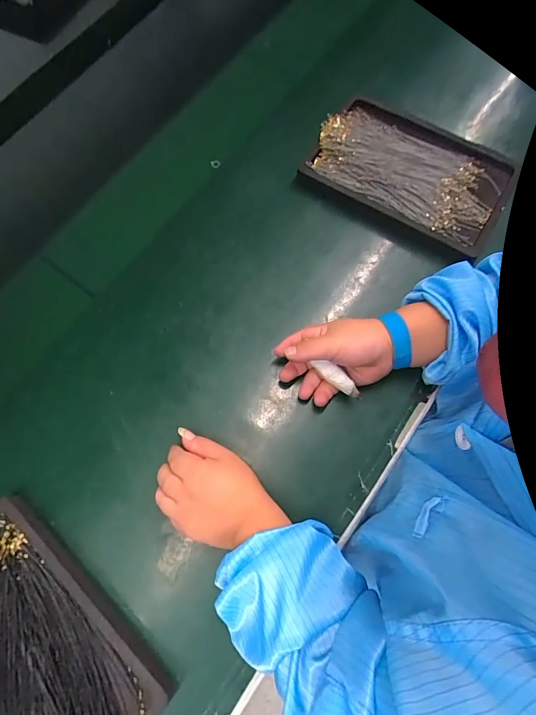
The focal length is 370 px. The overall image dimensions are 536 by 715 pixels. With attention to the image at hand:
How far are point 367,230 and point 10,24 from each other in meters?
0.750

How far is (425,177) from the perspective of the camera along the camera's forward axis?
0.444 m

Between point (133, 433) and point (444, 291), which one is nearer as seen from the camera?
point (444, 291)

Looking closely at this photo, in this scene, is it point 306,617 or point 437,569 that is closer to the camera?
point 437,569

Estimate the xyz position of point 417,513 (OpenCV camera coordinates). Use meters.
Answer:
(0.104, 0.108, 0.258)

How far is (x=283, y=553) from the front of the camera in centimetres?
30.0

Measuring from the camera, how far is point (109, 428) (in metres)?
0.408

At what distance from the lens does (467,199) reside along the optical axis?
44.4cm

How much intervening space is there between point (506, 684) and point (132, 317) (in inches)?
16.77

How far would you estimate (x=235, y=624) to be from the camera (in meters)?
0.319

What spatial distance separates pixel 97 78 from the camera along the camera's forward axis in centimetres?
54.8

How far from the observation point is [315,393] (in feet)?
1.309

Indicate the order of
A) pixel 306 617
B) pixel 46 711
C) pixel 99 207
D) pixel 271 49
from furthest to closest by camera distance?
pixel 271 49 > pixel 99 207 > pixel 46 711 > pixel 306 617

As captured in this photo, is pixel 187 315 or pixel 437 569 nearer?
pixel 437 569

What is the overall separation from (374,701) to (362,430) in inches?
8.91

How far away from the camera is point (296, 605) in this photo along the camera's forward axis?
0.277 metres

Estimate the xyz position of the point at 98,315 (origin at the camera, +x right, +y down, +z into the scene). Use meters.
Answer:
(-0.204, -0.050, 0.446)

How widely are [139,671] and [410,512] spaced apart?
0.926 feet

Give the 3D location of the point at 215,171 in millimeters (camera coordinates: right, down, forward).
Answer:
(-71, -252, 506)

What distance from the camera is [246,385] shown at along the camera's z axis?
42.3cm

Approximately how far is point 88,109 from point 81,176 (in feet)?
0.384

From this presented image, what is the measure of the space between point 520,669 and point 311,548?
17.0 centimetres

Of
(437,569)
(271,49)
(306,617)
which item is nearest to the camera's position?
(437,569)
